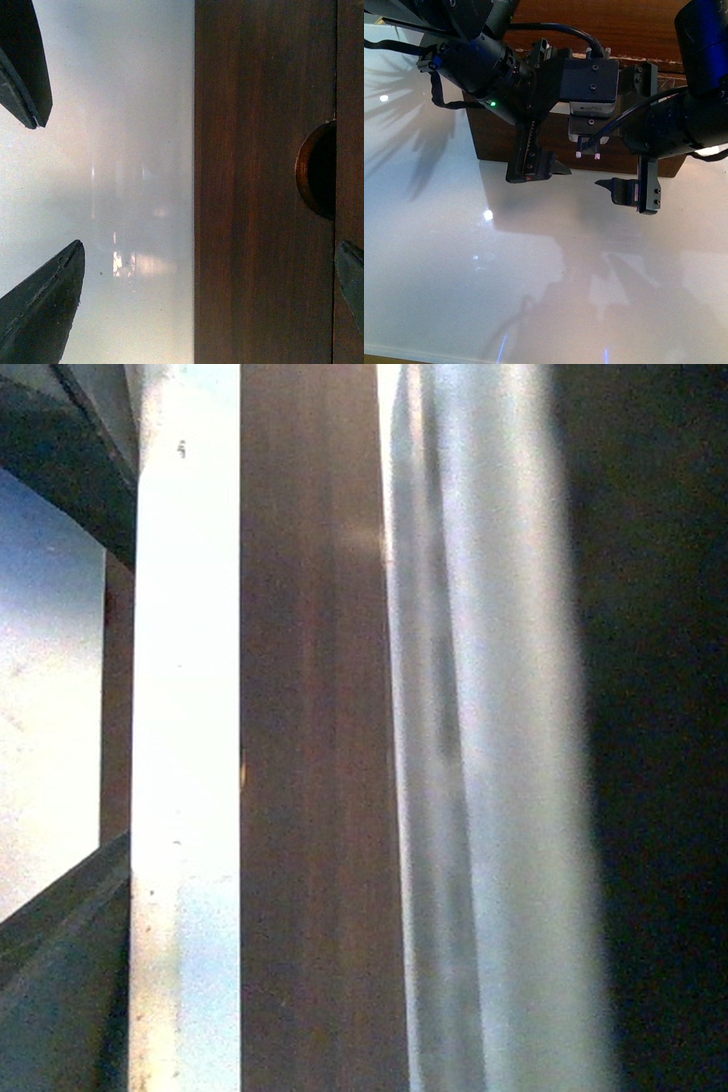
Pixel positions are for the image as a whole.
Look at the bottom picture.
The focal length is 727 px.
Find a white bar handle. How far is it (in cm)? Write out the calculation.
Position in the image: (188, 773)
Edges: (135, 661), (239, 661)
Span in pixels = 239 - 135 = 104 px
Real span ≈ 1.2 cm
Distance from the camera = focal length × real span / span in pixels = 727 × 1.2 / 104 = 8.4 cm
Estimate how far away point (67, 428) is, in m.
0.077
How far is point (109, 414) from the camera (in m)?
0.080
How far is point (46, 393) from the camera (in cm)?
7.0
